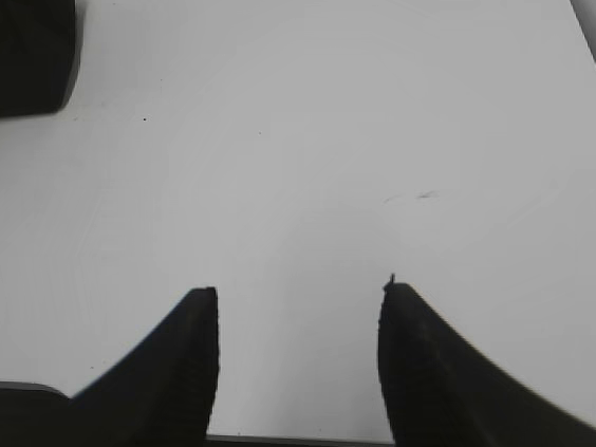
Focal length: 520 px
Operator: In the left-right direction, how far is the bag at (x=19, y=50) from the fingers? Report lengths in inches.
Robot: left 6.2 inches
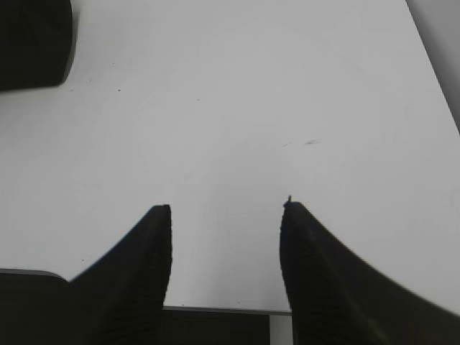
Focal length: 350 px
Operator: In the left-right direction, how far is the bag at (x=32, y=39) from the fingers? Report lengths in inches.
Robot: left 6.2 inches
